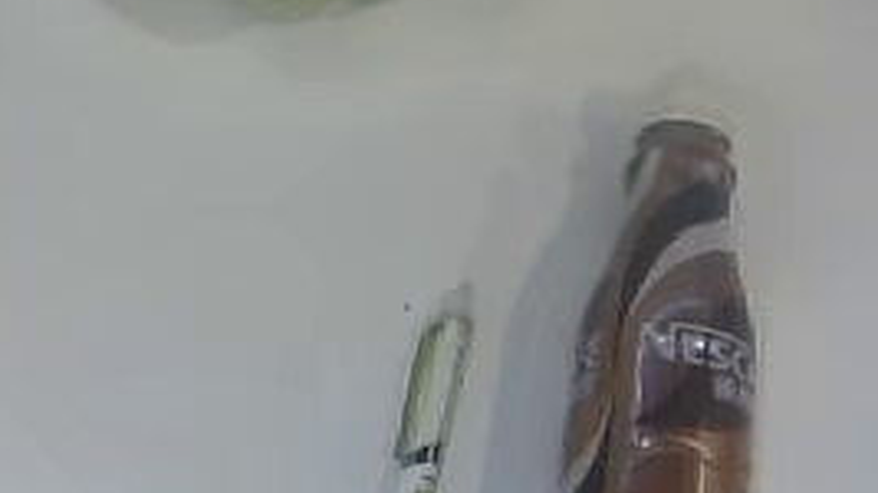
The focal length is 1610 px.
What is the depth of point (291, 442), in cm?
50.3
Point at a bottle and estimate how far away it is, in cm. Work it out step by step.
Location: (662, 369)
Edges: (576, 347), (753, 359)
Span in the image = √((753 - 576)² + (359 - 347)²) = 177 px
Actual span ≈ 5.4 cm
Depth = focal length · actual span / span in the image = 1610 · 5.4 / 177 = 49.1 cm
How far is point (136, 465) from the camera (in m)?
0.492
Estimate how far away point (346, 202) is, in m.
0.537
